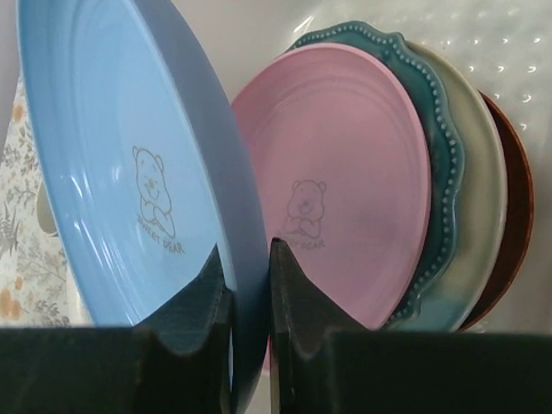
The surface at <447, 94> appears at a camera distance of 21.9 cm.
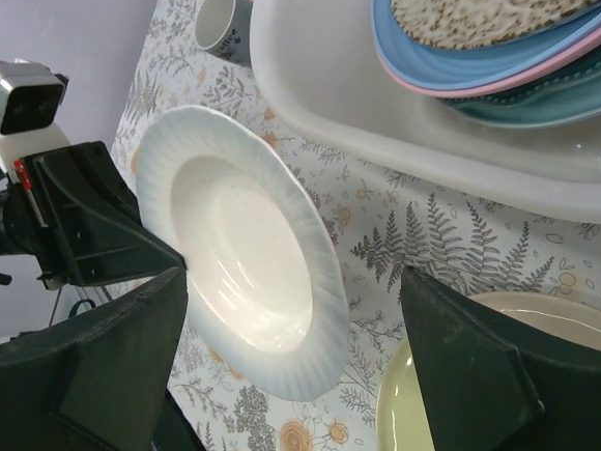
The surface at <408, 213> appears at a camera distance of 33.5 cm.
